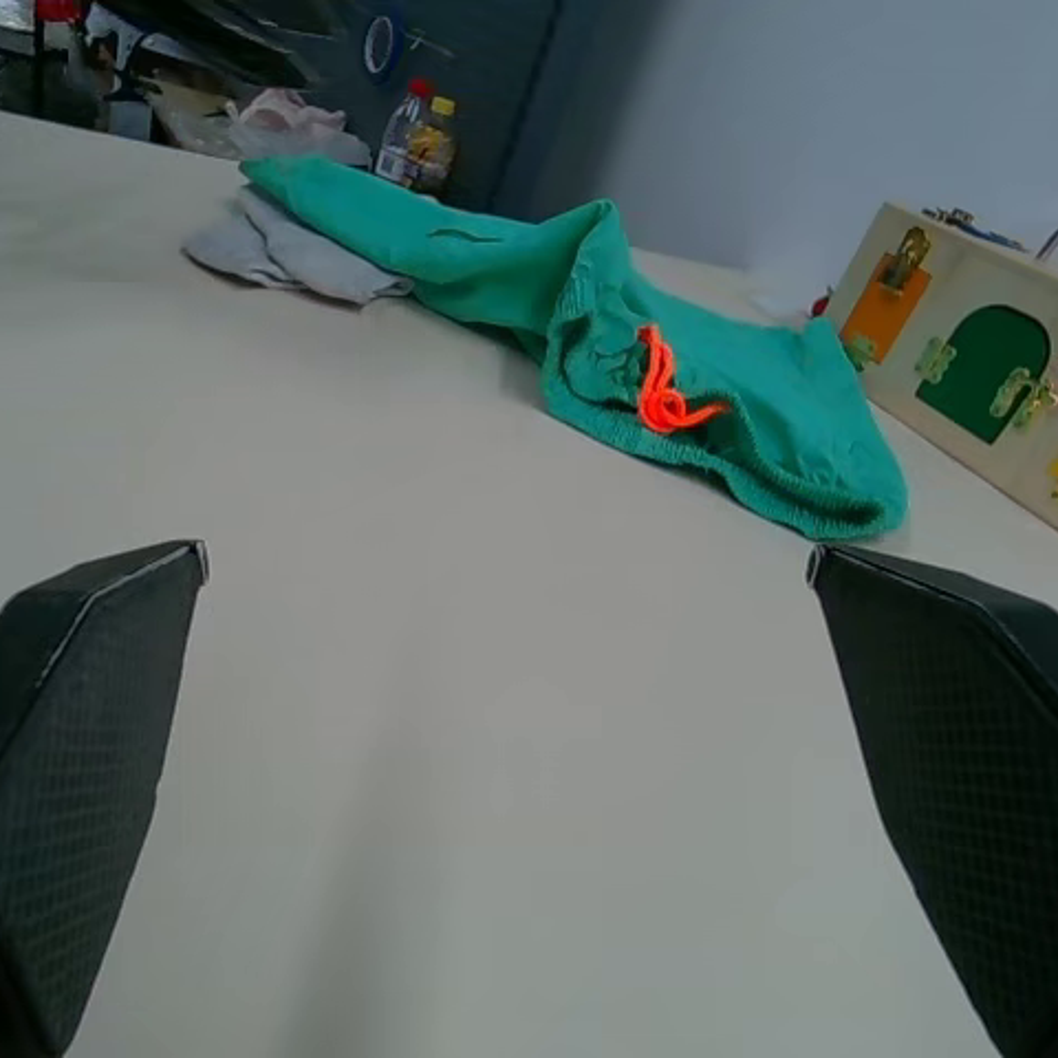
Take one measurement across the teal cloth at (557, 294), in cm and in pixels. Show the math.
Physical span: about 40.1 cm
Edge pixels: (305, 156), (904, 486)
Span in pixels = sqrt((904 - 305)^2 + (486 - 156)^2) = 684 px
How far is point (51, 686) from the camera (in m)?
0.06
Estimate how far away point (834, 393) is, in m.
0.54
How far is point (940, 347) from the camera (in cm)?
61.2
